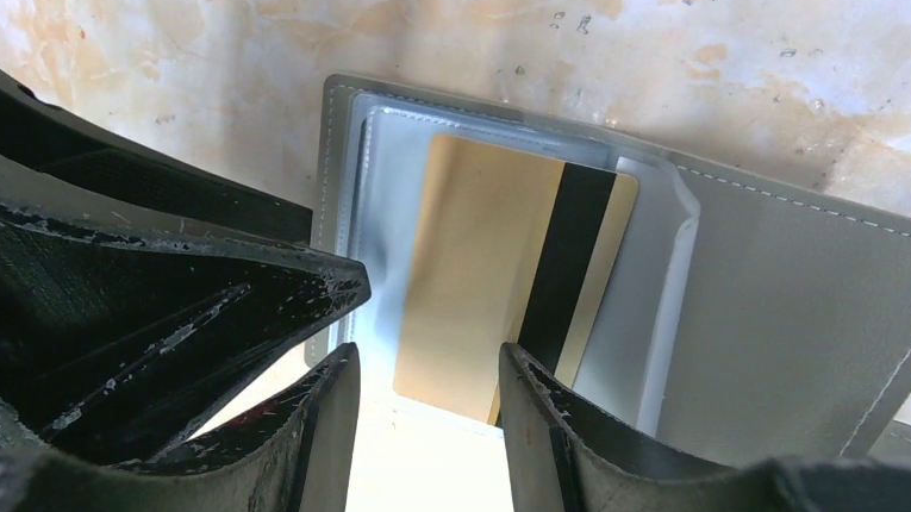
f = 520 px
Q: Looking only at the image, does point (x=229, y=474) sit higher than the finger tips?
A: no
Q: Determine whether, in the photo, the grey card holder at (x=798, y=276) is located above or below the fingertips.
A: above
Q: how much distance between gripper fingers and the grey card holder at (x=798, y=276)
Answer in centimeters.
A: 10
